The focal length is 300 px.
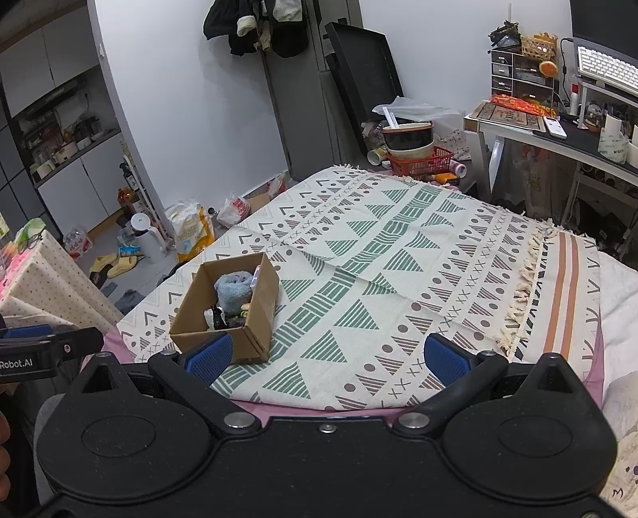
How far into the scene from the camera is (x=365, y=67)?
905 mm

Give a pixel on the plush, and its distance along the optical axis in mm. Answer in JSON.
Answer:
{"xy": [233, 293], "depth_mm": 528}

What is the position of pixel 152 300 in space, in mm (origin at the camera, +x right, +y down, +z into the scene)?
(-440, 95, 651)

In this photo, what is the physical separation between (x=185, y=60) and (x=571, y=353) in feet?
6.031

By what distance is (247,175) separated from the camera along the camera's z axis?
174.6 cm

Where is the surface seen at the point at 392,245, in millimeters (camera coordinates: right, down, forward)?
(140, -37, 626)

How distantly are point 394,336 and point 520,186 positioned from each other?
2.635ft

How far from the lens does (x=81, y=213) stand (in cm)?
187.7

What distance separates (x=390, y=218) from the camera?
70.7 centimetres

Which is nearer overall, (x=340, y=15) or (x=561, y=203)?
(x=561, y=203)

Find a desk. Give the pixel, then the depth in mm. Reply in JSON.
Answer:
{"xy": [558, 144], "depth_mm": 474}

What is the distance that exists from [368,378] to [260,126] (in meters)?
1.696

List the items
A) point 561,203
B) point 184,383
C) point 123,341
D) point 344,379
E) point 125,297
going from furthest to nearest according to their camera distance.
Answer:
point 125,297 > point 561,203 > point 123,341 > point 344,379 > point 184,383

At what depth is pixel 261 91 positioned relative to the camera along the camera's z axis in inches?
62.39

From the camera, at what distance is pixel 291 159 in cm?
192.3

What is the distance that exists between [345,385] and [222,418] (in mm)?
384

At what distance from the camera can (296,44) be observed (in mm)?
1208

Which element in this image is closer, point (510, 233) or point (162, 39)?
point (510, 233)

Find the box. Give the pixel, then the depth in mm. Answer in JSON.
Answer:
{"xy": [251, 320], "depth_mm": 429}

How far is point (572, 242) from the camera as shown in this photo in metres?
0.511
